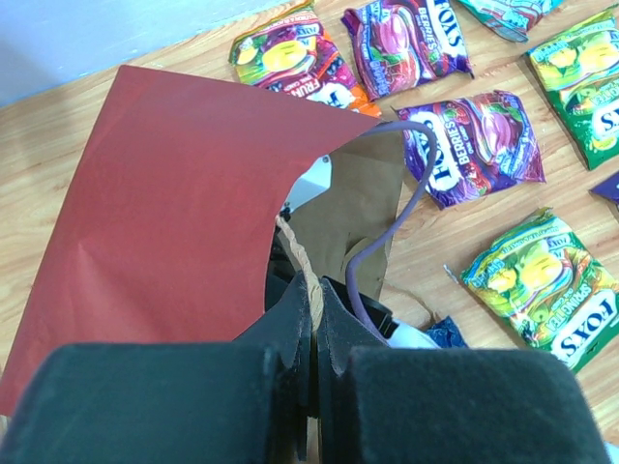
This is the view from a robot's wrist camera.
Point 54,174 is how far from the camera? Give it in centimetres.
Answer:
45.4 cm
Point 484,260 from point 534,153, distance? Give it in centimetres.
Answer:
14.3 cm
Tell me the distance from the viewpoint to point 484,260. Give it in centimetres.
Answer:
41.6 cm
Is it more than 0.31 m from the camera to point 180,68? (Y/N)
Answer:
Y
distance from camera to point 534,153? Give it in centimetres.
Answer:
43.6 cm
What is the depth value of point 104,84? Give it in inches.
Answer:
18.8 in
